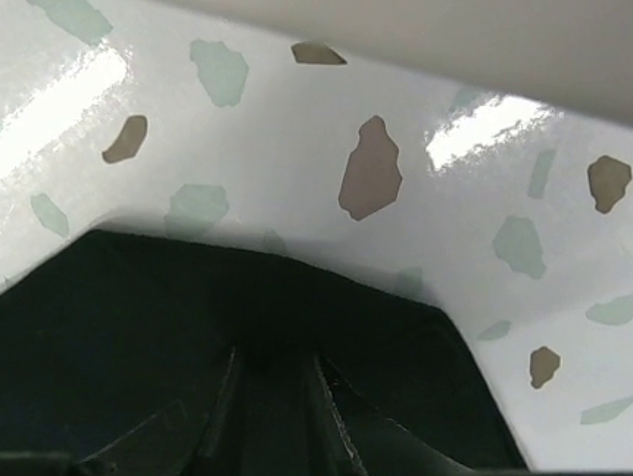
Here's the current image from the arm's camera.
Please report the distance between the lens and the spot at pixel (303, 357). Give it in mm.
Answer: 139
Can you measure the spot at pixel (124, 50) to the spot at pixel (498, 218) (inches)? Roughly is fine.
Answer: 3
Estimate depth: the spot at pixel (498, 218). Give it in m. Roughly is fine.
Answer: 0.13
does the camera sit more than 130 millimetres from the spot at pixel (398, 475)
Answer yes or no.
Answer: no
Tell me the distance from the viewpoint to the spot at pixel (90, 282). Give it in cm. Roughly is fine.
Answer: 14
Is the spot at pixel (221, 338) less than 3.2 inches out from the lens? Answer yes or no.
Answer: no
